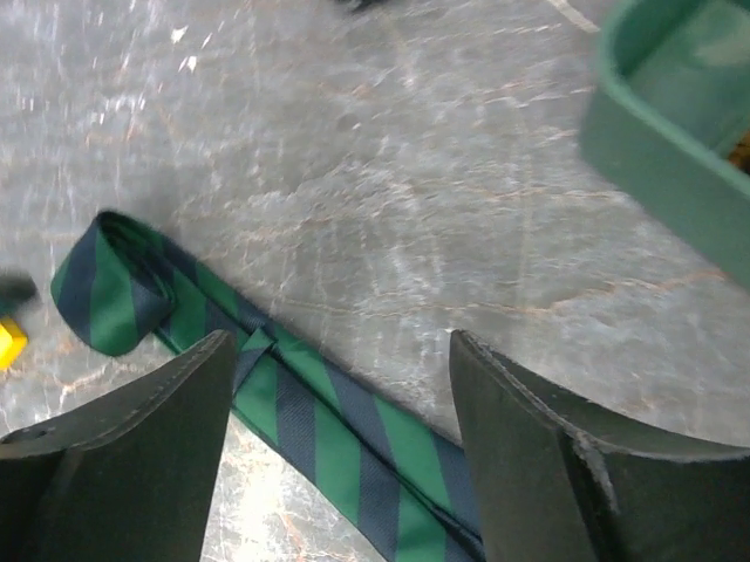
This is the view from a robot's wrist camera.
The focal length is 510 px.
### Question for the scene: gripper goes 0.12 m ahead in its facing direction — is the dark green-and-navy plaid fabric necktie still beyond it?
No

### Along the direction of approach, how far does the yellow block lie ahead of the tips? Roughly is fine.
0.09 m

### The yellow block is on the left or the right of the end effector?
Left

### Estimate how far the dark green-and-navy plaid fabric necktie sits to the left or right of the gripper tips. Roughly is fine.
0.11 m left

